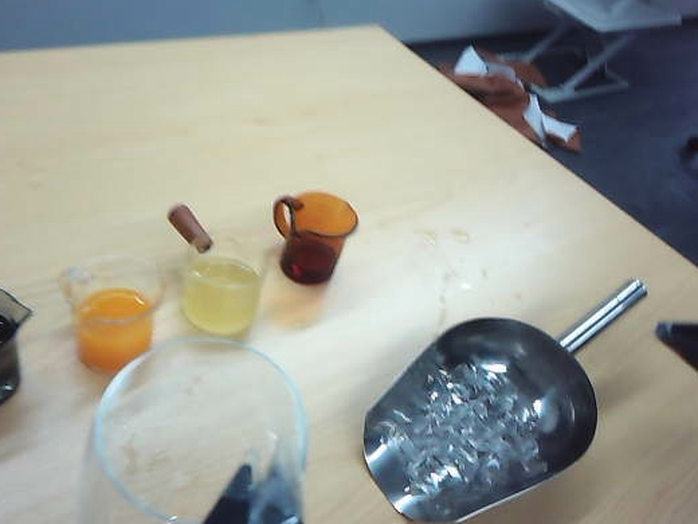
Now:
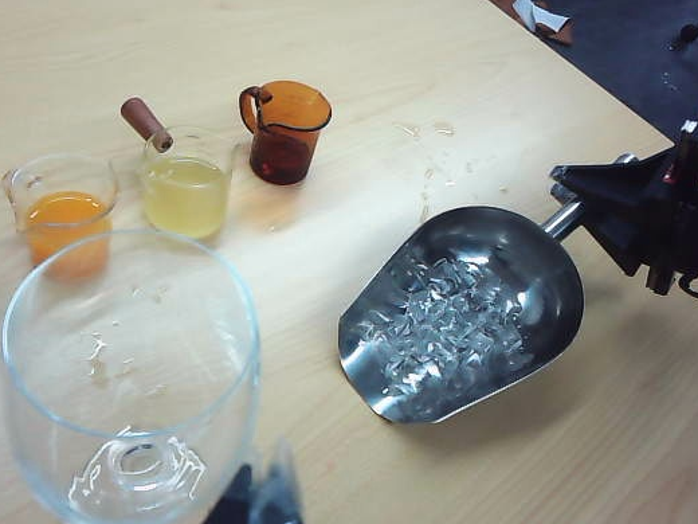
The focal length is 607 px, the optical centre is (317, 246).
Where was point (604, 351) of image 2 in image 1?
[620, 458]
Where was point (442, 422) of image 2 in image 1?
[461, 523]
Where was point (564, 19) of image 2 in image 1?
[573, 128]
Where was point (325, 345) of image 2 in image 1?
[348, 442]
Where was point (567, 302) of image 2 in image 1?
[580, 413]
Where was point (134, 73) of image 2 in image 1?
[178, 179]
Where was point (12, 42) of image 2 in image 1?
[70, 150]
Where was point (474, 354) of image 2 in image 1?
[493, 458]
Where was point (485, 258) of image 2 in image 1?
[503, 367]
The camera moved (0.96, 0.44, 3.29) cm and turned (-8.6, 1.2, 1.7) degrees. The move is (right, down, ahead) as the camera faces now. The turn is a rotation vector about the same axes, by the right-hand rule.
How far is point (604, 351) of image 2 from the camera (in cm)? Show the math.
Match in image 1: (620, 458)
Lens distortion: small
With the camera's turn undone = (620, 458) rotated by (8.6, -1.2, -1.7) degrees = (598, 350)
Disparity in x = 598 - 604 = -6 px, too small to triangulate
Depth by eye ≈ 45.9 cm
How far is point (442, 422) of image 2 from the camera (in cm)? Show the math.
Match in image 1: (461, 523)
Lens distortion: small
With the camera's turn undone = (461, 523) rotated by (8.6, -1.2, -1.7) degrees = (447, 414)
Disparity in y = 414 - 422 = -8 px, too small to triangulate
Depth by eye ≈ 39.0 cm
